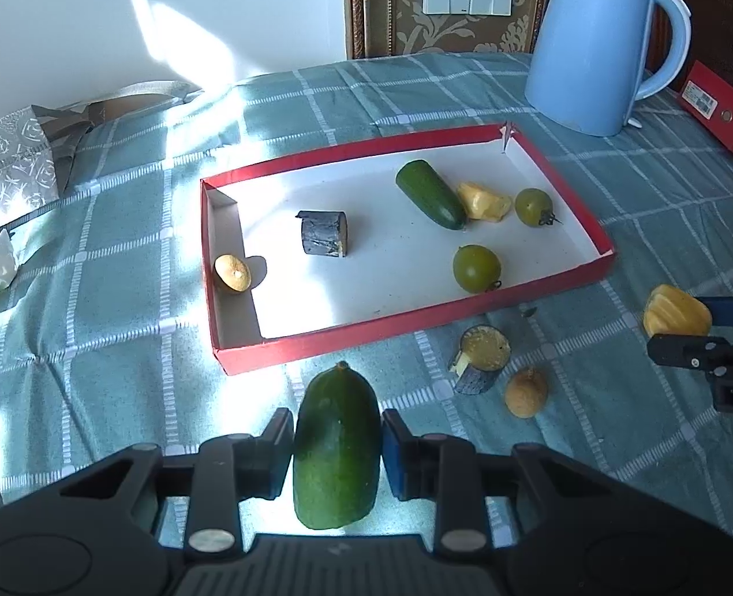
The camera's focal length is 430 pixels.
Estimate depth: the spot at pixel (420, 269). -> 33.3 centimetres
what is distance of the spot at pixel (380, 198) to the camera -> 37.9 centimetres
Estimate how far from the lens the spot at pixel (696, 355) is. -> 17.4 centimetres
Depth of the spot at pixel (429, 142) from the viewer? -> 40.1 centimetres
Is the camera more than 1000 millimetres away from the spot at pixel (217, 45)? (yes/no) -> no
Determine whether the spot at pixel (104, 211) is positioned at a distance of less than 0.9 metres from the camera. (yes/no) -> yes
